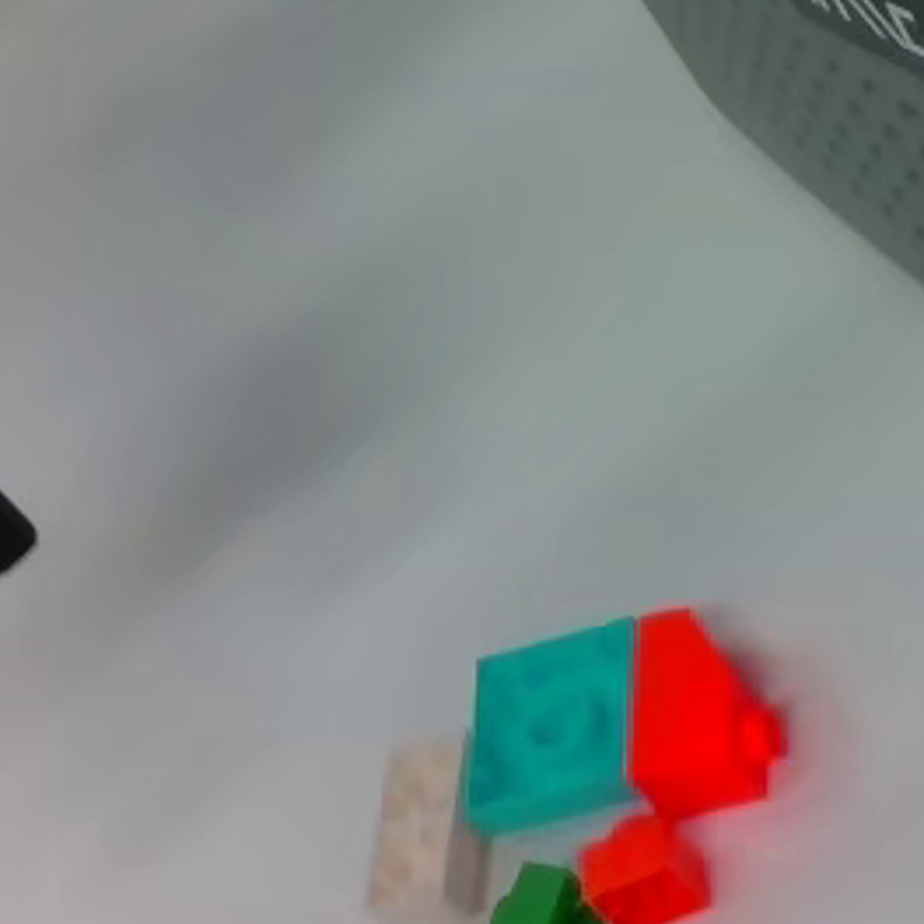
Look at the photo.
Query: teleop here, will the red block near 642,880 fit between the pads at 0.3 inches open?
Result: Nope
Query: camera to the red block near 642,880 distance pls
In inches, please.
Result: 12.9 inches
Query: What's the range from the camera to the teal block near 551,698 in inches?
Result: 14.3 inches
